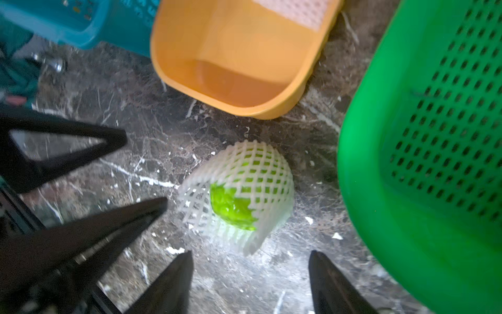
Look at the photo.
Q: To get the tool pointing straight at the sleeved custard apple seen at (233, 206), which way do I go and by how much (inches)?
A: left 0.5 inches / up 0.1 inches
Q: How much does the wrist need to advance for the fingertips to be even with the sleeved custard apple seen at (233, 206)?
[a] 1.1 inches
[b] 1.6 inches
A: [b]
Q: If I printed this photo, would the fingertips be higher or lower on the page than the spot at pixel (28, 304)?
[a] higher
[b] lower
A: [a]
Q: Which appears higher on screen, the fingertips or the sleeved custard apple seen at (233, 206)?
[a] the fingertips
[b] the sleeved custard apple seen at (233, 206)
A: [b]
